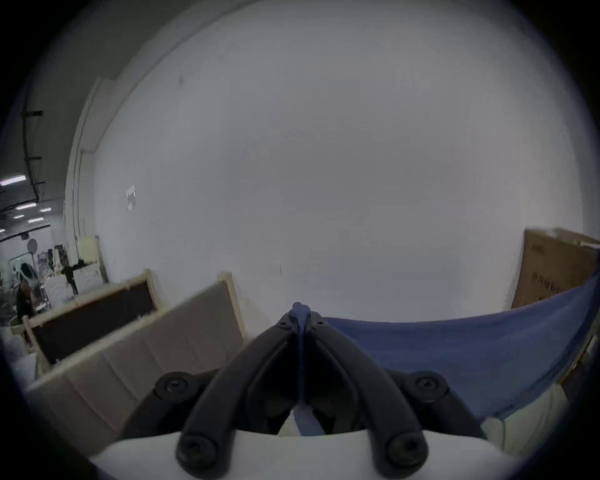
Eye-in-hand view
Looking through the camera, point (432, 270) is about 57.1 cm away.
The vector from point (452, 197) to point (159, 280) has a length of 181.7 cm.
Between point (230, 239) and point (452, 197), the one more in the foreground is point (452, 197).
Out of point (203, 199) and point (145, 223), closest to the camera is point (203, 199).
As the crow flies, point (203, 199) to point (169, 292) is 81.5 cm.
